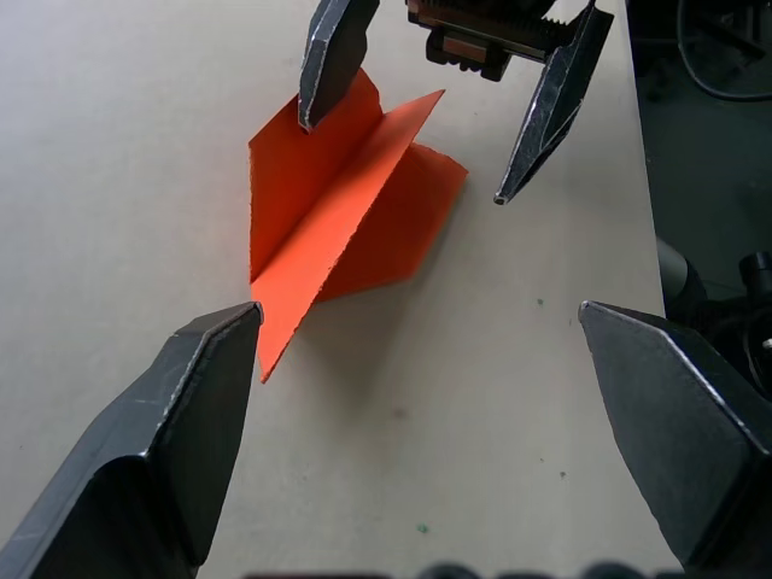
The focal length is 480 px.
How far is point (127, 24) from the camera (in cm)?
22.8
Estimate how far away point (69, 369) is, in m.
0.15
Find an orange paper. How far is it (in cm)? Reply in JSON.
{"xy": [352, 199], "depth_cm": 16.5}
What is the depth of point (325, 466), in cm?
15.1
